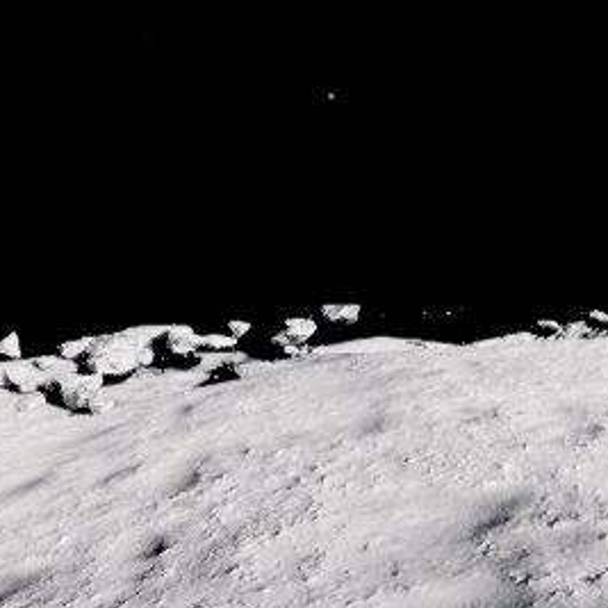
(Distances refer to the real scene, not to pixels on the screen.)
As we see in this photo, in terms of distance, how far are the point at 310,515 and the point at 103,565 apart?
1.83 metres

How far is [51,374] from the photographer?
45.7 feet

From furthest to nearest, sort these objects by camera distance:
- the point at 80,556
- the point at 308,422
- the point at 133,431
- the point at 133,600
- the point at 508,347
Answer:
1. the point at 508,347
2. the point at 133,431
3. the point at 308,422
4. the point at 80,556
5. the point at 133,600

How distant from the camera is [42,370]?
14079 millimetres

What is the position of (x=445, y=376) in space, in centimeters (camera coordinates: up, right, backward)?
(-101, 179, -1004)

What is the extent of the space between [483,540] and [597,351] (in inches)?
243

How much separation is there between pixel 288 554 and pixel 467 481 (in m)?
1.82

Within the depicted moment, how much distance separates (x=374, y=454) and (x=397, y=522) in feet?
5.01

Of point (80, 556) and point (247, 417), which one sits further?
point (247, 417)

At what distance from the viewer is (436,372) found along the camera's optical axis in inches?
405

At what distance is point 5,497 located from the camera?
315 inches

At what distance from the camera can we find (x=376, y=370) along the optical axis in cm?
1071

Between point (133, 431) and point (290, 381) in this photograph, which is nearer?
point (133, 431)

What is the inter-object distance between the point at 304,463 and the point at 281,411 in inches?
75.3

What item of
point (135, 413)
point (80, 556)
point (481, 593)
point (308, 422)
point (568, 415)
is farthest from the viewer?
point (135, 413)

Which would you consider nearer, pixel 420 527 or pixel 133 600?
pixel 133 600

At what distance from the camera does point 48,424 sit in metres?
11.1

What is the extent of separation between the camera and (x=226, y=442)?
28.2ft

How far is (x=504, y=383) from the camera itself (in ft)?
31.5

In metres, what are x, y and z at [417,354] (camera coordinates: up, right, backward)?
(-0.81, 1.63, -11.41)

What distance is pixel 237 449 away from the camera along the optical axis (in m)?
8.31

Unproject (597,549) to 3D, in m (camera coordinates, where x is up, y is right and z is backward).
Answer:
(-1.65, 1.89, -5.13)

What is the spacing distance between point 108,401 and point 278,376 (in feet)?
10.9
